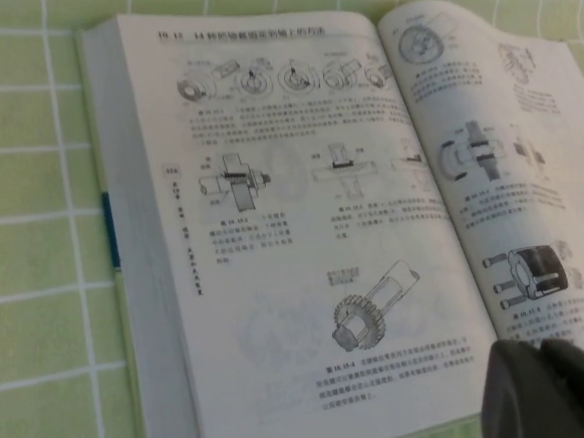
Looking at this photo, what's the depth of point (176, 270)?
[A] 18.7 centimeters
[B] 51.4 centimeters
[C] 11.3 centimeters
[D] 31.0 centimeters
[D]

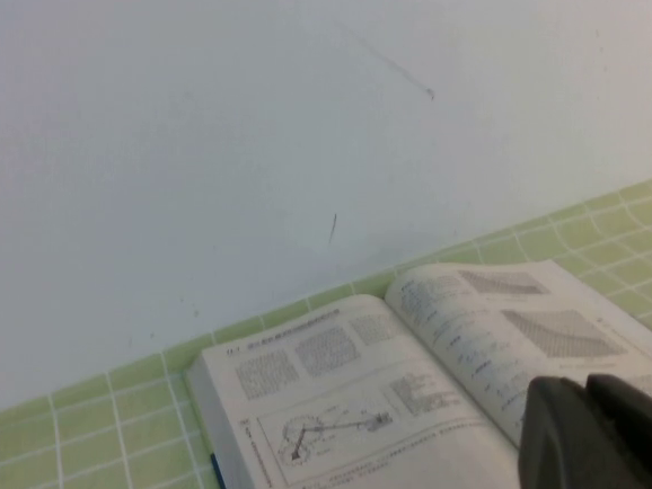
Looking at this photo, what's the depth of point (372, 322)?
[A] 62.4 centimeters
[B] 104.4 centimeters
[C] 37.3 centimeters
[A]

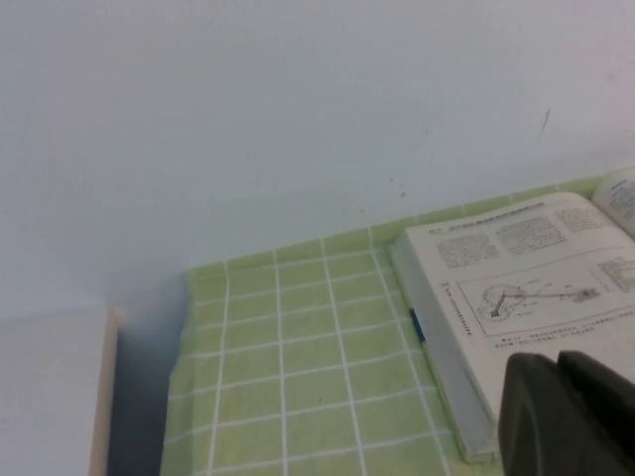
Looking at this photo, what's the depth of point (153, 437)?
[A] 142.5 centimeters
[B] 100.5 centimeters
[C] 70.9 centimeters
[C]

